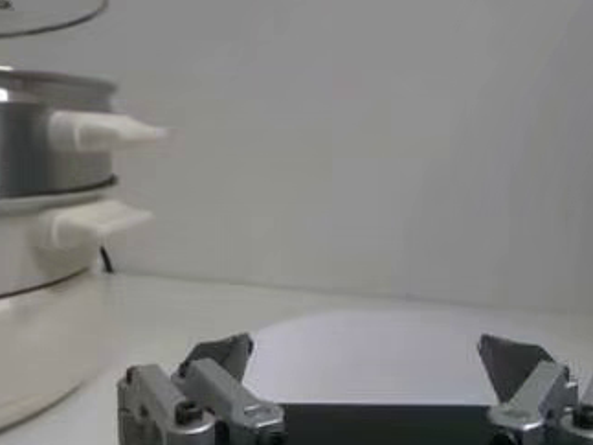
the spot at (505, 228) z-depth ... 0.709 meters
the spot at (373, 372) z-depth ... 0.501 meters
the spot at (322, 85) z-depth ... 0.702 meters
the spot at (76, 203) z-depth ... 0.399 meters
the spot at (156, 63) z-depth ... 0.720 meters
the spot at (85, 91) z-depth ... 0.398 meters
